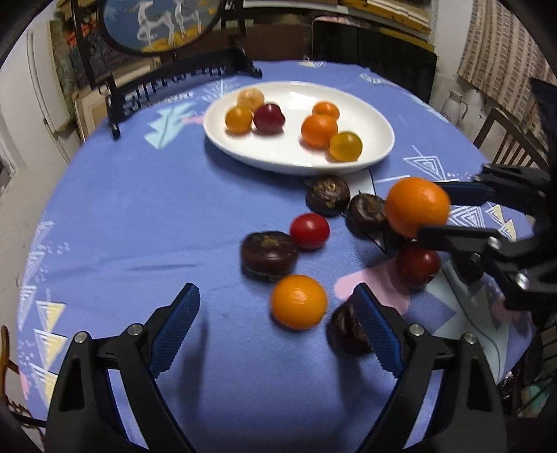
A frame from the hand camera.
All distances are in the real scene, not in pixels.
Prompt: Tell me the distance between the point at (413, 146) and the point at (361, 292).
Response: The 3D distance between the point at (413, 146) and the point at (361, 292) comes to 11.7 in.

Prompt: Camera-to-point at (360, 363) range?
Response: The estimated depth of the point at (360, 363) from the camera is 4.7 in.

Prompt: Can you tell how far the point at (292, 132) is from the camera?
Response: Seen from the camera, the point at (292, 132) lies at a depth of 10.4 in.

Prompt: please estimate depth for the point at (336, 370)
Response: From the viewpoint of this photo, the point at (336, 370) is 4.6 in away.

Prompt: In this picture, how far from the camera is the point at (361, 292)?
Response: The image puts the point at (361, 292) at a depth of 4.0 in.

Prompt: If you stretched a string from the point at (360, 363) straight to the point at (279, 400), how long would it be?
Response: The 3D distance between the point at (360, 363) and the point at (279, 400) comes to 2.4 in.

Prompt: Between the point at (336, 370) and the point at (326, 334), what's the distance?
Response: The straight-line distance between the point at (336, 370) and the point at (326, 334) is 1.1 in.

